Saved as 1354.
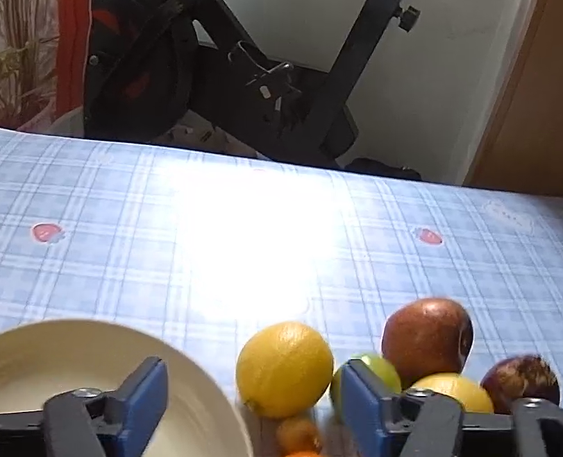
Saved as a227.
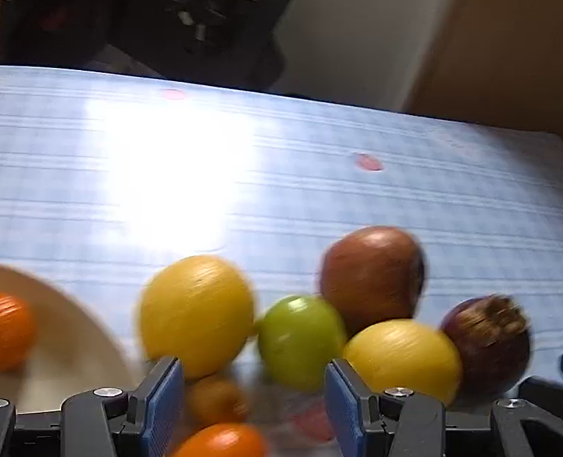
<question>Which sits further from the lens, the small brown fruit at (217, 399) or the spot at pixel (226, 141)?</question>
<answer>the spot at pixel (226, 141)</answer>
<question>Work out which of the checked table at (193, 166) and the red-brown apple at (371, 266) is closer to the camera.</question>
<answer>the red-brown apple</answer>
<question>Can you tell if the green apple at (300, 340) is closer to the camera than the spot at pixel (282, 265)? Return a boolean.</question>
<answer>true</answer>
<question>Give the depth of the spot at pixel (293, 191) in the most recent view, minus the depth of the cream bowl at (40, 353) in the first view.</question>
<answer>9.1 centimeters</answer>
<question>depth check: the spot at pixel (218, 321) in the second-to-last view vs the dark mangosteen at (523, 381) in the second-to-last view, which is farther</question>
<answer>the spot at pixel (218, 321) in the second-to-last view</answer>
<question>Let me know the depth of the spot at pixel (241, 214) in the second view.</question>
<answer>around 36.2 centimeters</answer>
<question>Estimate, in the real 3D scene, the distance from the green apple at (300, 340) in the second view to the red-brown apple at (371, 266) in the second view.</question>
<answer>around 6.1 centimeters</answer>
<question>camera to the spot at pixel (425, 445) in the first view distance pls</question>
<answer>around 8.1 centimeters</answer>
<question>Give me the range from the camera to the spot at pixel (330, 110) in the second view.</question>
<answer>around 51.2 centimeters</answer>
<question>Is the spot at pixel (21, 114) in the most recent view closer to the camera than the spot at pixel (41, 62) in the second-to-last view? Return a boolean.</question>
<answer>true</answer>
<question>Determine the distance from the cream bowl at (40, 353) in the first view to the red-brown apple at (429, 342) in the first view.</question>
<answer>around 25.8 centimeters</answer>
